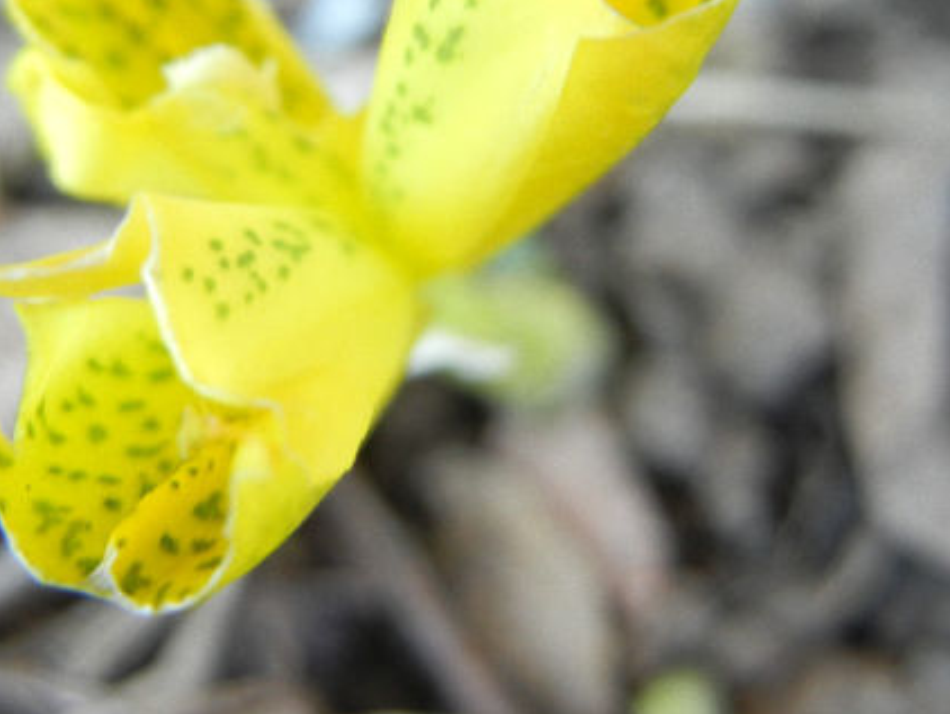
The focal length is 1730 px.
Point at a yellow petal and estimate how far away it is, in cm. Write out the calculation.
Position in the image: (199, 399)
Opposite edges: (28, 566), (361, 242)
Apparent size = √((361 - 28)² + (566 - 242)²) = 465 px
Real size ≈ 1.7 cm
Depth = focal length × real size / apparent size = 1730 × 1.7 / 465 = 6.3 cm
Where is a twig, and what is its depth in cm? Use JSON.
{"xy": [415, 600], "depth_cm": 9.6}
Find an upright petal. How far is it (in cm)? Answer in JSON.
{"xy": [469, 64], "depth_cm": 6.4}
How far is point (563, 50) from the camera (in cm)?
6.1
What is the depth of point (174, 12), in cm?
7.4
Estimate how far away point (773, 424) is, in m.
0.100
